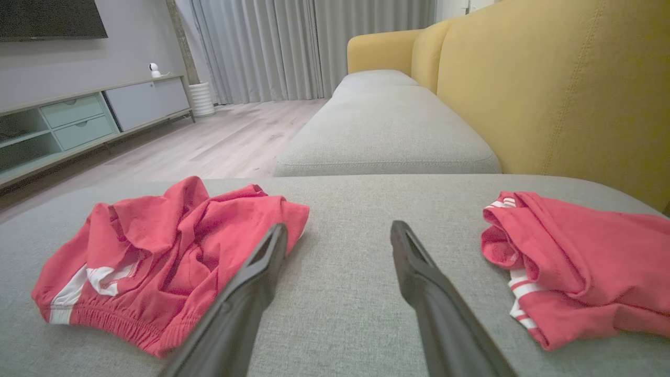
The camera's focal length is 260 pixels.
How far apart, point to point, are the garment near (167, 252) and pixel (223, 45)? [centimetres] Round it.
407 cm
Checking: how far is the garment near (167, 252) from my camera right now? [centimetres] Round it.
23 cm
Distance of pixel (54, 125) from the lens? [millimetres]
1552 mm
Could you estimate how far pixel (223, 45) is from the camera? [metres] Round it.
3.37 m
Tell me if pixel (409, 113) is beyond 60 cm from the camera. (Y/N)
Y
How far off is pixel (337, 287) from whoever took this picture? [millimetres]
224 mm
